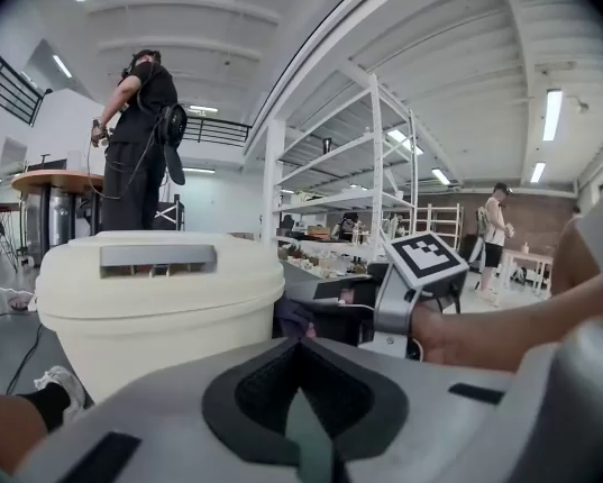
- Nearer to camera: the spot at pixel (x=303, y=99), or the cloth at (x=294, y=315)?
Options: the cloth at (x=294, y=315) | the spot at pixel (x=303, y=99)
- the cloth at (x=294, y=315)
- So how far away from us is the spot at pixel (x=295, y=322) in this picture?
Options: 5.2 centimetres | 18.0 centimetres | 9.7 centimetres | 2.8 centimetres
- 18.0 centimetres
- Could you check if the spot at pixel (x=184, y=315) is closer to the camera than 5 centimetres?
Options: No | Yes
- No
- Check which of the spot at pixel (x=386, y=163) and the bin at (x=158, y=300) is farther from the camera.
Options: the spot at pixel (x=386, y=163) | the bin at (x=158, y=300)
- the spot at pixel (x=386, y=163)
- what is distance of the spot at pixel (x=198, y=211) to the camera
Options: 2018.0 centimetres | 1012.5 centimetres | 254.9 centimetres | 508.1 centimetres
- 508.1 centimetres
